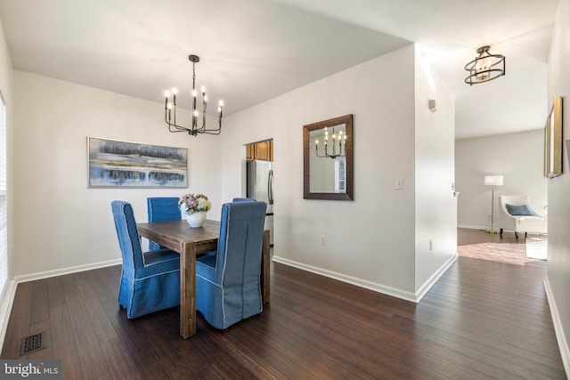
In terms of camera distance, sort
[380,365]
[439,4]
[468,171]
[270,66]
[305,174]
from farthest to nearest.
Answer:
[468,171] → [305,174] → [270,66] → [439,4] → [380,365]

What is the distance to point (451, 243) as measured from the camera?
155 inches

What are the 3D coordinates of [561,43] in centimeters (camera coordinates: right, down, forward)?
(216, -115, 198)

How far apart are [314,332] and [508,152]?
25.2 feet

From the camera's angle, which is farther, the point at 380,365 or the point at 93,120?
the point at 93,120

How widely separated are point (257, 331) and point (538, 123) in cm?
744

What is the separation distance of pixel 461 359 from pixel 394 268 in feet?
3.54

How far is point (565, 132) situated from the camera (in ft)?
5.89

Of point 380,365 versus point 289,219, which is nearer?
point 380,365

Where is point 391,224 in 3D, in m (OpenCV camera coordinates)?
(1.16, 0.38, 2.77)

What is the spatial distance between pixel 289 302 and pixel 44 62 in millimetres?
3884

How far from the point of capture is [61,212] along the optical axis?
3.45 metres

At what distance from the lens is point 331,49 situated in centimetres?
269

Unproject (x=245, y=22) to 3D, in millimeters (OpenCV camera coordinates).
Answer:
(-349, -1475, 2238)

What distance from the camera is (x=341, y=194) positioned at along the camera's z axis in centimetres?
318

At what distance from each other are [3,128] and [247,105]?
9.87ft

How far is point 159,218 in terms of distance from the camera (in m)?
3.37

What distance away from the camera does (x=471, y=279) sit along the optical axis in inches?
126

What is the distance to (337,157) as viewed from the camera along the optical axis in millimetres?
3244

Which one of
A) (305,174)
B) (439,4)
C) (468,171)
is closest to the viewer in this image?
(439,4)

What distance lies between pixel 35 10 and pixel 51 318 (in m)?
2.62

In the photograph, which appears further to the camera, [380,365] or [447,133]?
[447,133]

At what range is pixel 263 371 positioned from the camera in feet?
5.25
